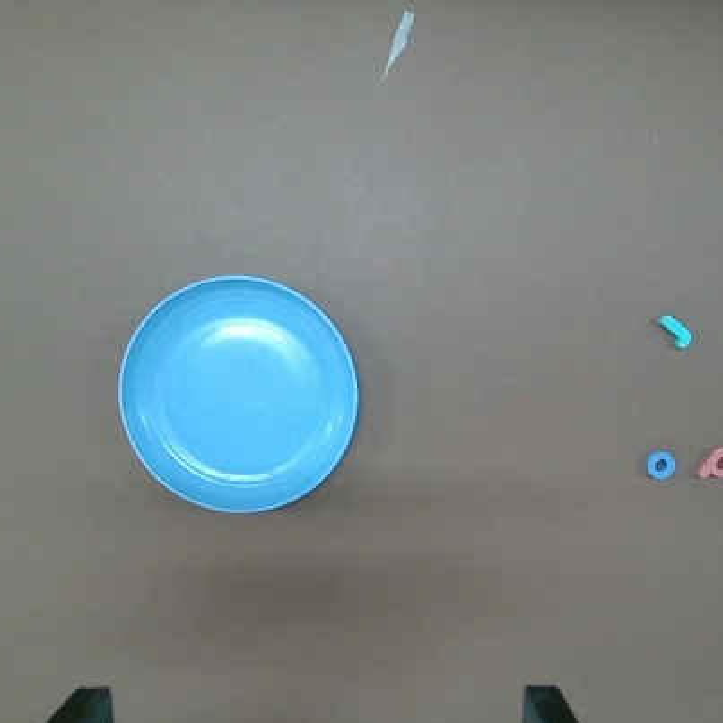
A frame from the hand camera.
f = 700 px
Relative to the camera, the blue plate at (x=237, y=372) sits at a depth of 59.3 cm.
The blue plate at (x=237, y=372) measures 19.6 cm across.
